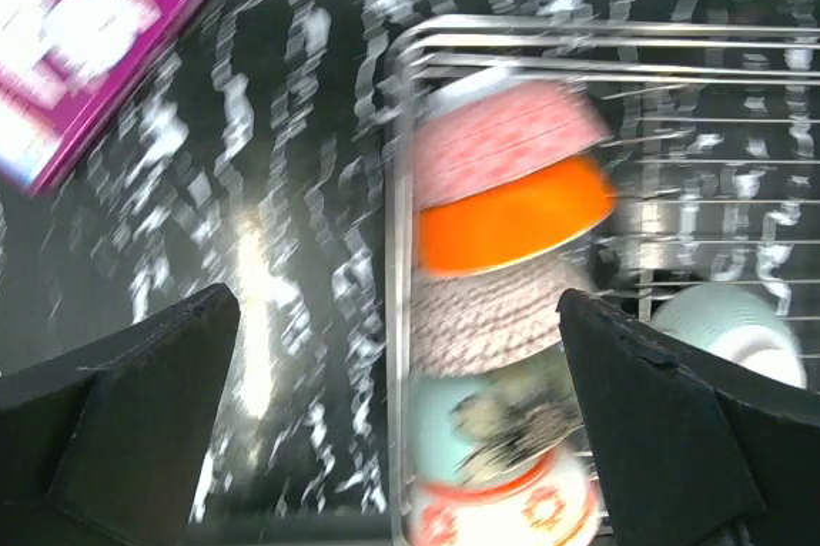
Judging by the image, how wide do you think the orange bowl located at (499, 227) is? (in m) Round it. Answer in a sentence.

It's about 0.04 m across.

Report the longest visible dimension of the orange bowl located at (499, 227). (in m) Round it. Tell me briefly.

Around 0.11 m, longest side.

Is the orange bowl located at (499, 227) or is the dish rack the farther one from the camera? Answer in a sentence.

The dish rack sits farther back.

